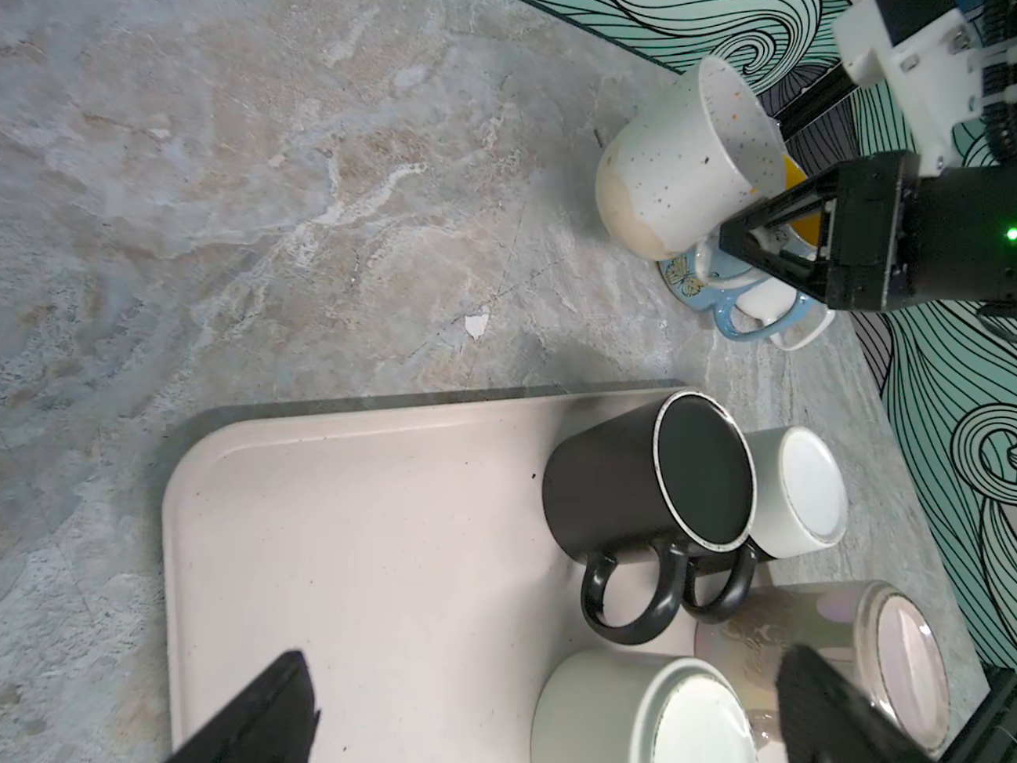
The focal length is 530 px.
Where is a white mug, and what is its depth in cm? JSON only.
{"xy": [693, 161], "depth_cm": 29.8}
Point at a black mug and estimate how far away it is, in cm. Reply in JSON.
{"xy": [651, 481], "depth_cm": 25.5}
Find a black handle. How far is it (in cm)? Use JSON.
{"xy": [656, 618], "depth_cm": 25.4}
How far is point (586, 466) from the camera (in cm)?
29.9
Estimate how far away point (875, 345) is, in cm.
73.6
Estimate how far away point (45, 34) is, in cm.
25.7
